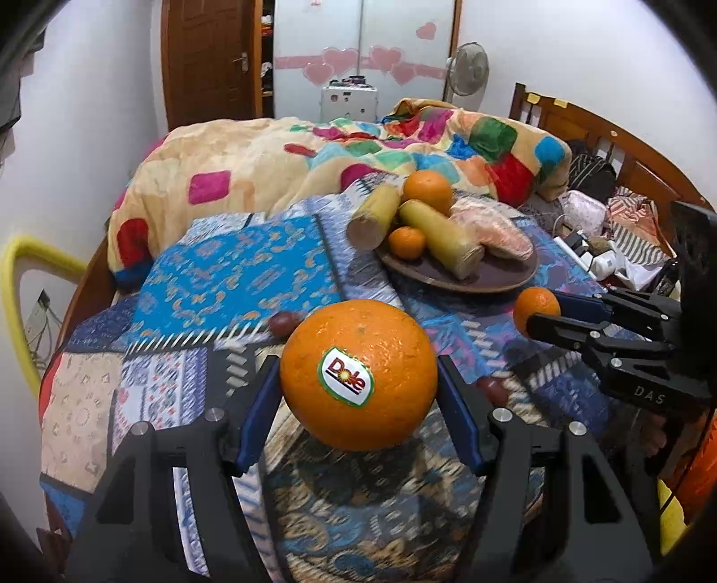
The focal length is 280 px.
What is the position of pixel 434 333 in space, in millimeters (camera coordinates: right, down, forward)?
(58, 34, 204)

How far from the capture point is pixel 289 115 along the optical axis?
1.689m

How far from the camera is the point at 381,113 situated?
1.835m

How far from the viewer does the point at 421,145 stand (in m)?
0.669

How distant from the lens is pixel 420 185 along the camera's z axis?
0.300 meters

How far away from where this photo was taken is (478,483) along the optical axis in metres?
0.118

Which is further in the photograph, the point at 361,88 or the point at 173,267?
the point at 361,88

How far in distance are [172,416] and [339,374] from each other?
0.142m

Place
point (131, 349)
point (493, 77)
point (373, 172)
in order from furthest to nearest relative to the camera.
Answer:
point (493, 77), point (373, 172), point (131, 349)

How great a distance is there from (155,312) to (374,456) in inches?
8.87

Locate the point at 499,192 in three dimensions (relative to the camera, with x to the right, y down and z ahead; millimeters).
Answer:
(355, -245, 601)

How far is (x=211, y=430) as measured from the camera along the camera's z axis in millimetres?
64

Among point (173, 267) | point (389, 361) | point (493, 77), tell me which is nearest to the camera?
point (389, 361)

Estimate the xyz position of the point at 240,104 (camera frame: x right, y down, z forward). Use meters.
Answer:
(-1.076, -1.668, 1.905)

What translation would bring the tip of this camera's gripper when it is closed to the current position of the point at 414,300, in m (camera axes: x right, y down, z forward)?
(0.047, -0.025, 0.099)

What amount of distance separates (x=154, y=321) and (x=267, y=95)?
79.26 inches

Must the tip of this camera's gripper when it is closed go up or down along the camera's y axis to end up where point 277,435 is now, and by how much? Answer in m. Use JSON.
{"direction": "down", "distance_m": 0.052}

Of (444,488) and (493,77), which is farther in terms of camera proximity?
(493,77)

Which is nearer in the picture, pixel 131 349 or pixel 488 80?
pixel 131 349

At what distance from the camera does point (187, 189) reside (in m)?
0.461

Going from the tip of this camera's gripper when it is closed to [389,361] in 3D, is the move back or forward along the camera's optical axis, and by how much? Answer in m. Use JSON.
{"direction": "back", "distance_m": 0.038}

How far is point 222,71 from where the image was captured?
163.2cm

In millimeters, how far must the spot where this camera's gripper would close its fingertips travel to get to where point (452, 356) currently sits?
89

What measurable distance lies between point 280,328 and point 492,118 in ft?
2.784

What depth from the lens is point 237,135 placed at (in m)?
0.639

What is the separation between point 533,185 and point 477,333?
0.615m

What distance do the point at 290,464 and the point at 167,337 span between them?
14.8cm
